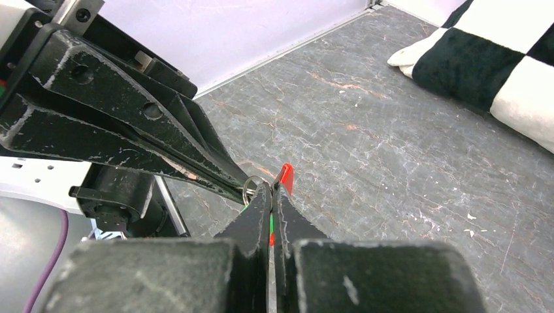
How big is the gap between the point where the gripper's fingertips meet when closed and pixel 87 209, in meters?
0.29

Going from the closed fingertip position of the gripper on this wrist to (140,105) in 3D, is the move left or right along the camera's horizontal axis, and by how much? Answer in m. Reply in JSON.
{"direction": "left", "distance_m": 0.062}

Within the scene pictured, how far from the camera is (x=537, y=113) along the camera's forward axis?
38.1cm

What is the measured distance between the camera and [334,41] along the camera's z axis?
0.68m

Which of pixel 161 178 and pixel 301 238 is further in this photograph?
pixel 161 178

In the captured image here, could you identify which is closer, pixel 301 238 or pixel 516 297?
pixel 301 238

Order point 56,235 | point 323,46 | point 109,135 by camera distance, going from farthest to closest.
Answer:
point 323,46, point 56,235, point 109,135

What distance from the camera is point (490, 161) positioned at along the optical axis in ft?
1.46

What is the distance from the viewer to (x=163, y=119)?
0.14 meters

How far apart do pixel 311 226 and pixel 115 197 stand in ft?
0.99

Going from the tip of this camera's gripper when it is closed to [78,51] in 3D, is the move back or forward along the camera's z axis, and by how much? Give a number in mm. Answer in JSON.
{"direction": "back", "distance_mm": 44}

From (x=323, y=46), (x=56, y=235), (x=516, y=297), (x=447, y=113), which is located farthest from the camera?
(x=323, y=46)

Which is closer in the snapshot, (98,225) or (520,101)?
(98,225)

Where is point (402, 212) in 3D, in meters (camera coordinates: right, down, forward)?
(0.185, 0.080, 0.412)

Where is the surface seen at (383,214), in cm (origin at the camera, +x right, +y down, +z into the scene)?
(15.9, 8.4, 41.3)

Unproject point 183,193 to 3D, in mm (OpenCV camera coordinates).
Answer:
(-155, 62, 474)

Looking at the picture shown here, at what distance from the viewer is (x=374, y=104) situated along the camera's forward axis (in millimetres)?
543

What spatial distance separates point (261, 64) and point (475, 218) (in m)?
0.51

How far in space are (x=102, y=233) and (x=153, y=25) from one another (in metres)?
0.39

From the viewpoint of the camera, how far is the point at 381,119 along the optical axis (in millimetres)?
518

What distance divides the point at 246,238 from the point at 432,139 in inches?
19.28

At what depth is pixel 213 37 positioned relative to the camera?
63.2cm

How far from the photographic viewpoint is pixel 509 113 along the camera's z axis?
418mm

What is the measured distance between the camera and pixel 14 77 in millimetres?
107

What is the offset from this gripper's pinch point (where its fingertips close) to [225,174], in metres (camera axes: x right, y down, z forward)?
(-0.027, -0.007, 0.013)

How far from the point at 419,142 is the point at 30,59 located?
1.655ft

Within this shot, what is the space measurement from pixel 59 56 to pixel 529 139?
2.003 ft
